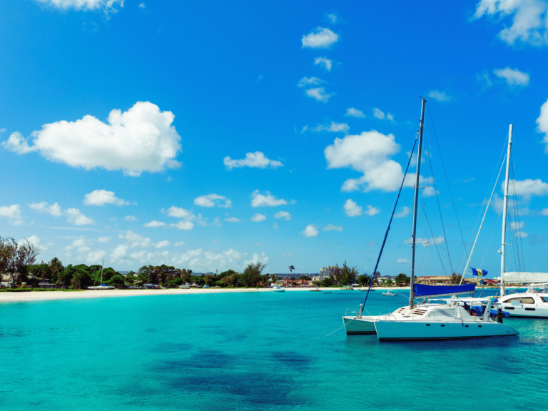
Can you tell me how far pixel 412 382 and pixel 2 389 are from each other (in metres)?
20.4

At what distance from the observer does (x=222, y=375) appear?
21.8m

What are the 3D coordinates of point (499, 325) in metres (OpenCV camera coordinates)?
(17.85, 9.46, 30.71)

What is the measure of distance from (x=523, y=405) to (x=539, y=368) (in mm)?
8394

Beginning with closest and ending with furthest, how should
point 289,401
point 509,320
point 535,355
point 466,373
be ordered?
1. point 289,401
2. point 466,373
3. point 535,355
4. point 509,320

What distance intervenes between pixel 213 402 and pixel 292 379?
519cm

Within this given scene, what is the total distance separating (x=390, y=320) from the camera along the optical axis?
28.7 m

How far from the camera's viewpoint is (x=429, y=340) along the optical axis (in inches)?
1166

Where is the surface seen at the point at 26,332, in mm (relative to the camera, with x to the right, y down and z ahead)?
(-23641, 12220, 38251)

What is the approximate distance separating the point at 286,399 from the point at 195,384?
5130mm

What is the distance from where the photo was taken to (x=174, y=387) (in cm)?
1951

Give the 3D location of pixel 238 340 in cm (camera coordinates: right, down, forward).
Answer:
(-307, 1181, 3460)

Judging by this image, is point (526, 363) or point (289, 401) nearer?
point (289, 401)

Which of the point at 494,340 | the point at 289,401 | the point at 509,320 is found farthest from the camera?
the point at 509,320

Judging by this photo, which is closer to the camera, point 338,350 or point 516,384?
point 516,384

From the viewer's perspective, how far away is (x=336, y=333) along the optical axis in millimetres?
37181

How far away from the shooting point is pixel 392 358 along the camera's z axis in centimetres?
2520

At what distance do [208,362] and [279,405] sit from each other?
963 cm

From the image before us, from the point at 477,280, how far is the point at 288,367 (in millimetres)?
40037

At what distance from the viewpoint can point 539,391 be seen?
19.0 m

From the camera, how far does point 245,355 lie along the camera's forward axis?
27420mm

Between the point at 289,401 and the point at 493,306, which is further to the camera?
the point at 493,306

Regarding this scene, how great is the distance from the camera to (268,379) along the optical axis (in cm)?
2096
